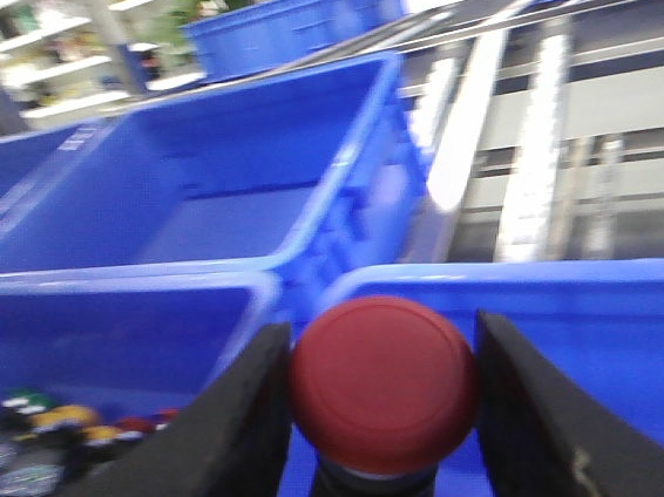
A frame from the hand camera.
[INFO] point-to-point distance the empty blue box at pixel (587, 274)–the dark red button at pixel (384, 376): 25.1 cm
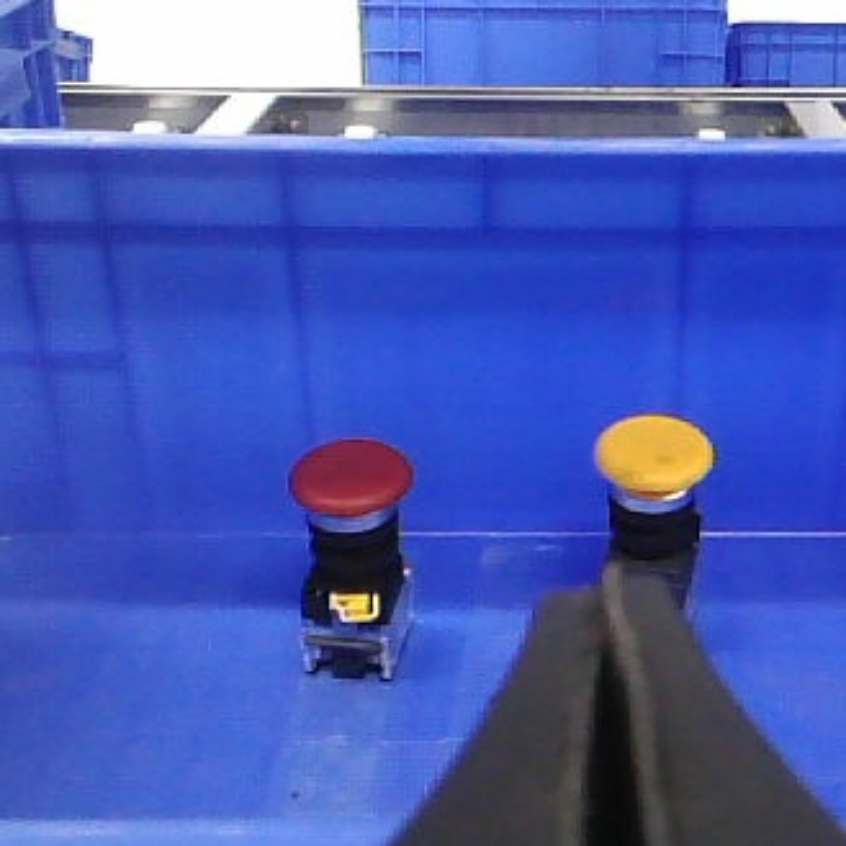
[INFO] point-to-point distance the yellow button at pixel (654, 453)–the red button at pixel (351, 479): 9.7 cm
